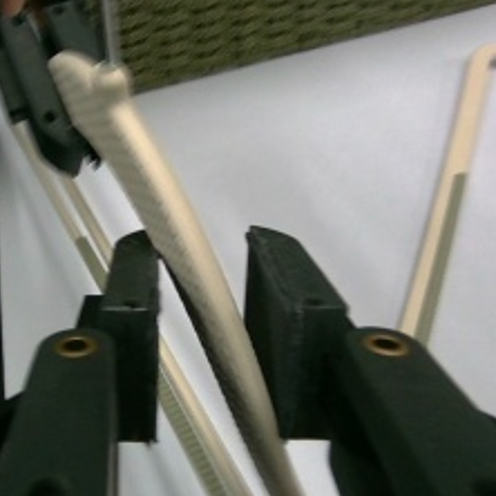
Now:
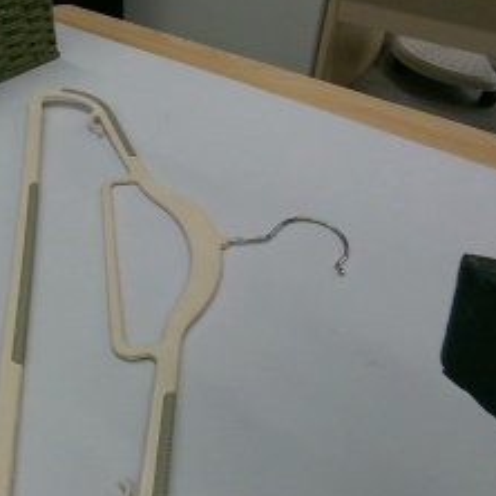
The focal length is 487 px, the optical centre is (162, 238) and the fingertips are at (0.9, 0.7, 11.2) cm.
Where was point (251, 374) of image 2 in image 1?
out of view
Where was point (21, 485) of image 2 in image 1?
out of view
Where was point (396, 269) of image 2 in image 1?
out of view
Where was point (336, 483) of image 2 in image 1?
out of view
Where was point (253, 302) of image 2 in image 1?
out of view
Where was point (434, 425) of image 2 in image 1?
out of view
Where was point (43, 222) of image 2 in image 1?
[462, 232]
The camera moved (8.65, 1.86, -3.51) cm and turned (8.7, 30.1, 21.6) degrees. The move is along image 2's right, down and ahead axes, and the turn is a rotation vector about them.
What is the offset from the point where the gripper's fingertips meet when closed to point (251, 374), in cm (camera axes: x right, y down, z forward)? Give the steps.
Match in image 1: out of view, so can't triangulate
Depth by eye ≈ 24.2 cm
Right of the camera = (x − centre x) × depth / focal length = (251 − 162) × 24.2 / 487 = 4.4 cm
Down from the camera = (y − centre y) × depth / focal length = (374 − 238) × 24.2 / 487 = 6.8 cm
From the fingertips = (right, down, depth) − fingertips = (4.4, 6.8, 24.2) − (0.9, 0.7, 11.2) = (3.5, 6.1, 13.0) cm
Between the fingers? no
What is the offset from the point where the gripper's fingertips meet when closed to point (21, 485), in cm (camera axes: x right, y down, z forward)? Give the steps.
Match in image 1: out of view, so can't triangulate
Depth by eye ≈ 20.3 cm
Right of the camera = (x − centre x) × depth / focal length = (21 − 162) × 20.3 / 487 = -5.9 cm
Down from the camera = (y − centre y) × depth / focal length = (485 − 238) × 20.3 / 487 = 10.3 cm
From the fingertips = (right, down, depth) − fingertips = (-5.9, 10.3, 20.3) − (0.9, 0.7, 11.2) = (-6.8, 9.6, 9.1) cm
Between the fingers? no
